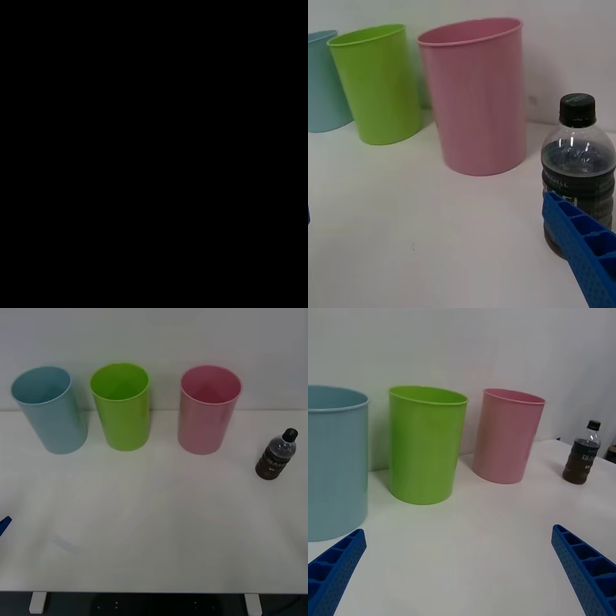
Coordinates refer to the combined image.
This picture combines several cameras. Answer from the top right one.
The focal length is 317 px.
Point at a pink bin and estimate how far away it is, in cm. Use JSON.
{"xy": [475, 98], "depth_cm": 44.6}
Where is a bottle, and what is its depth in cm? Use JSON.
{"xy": [578, 164], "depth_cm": 29.0}
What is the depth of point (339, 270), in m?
0.384
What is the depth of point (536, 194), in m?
0.444
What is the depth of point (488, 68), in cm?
42.6
